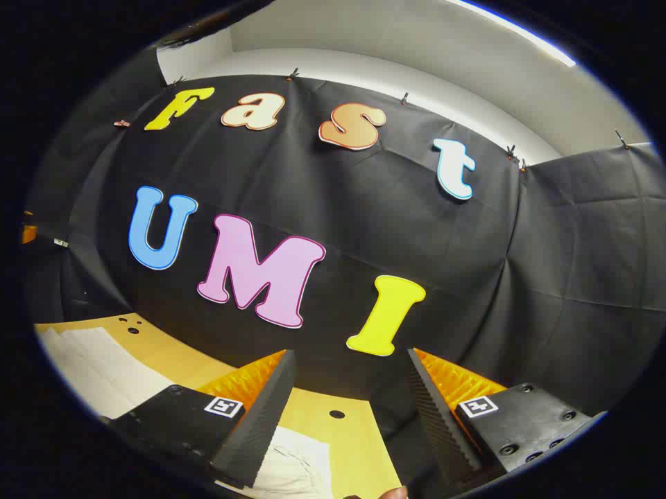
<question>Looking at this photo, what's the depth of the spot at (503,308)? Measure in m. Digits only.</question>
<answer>0.635</answer>
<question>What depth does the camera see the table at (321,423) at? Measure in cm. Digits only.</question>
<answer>49.3</answer>
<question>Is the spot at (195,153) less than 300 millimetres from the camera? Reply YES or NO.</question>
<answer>NO.</answer>
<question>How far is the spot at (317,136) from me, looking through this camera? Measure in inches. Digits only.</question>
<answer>24.4</answer>
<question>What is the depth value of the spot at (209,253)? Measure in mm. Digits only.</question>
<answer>588</answer>
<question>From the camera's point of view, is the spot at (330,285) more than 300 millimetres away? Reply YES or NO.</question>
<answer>YES.</answer>
